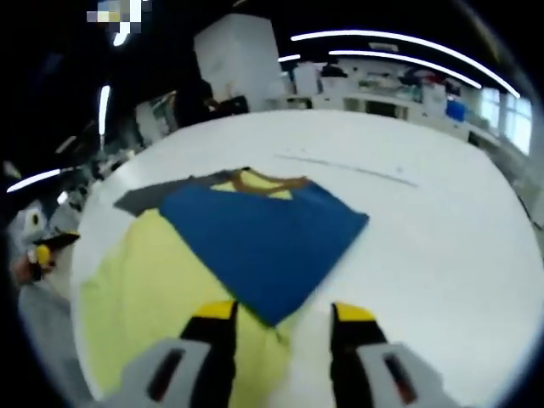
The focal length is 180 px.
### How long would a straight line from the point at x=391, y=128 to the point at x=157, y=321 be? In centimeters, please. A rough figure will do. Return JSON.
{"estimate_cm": 73}

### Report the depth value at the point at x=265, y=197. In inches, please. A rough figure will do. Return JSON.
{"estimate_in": 10}

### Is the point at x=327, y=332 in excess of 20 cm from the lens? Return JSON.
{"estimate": false}

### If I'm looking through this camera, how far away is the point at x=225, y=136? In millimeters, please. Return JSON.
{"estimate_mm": 614}

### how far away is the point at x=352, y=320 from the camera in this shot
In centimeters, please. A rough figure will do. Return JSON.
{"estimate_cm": 8}

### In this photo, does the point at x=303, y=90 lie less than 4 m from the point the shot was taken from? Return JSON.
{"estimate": true}

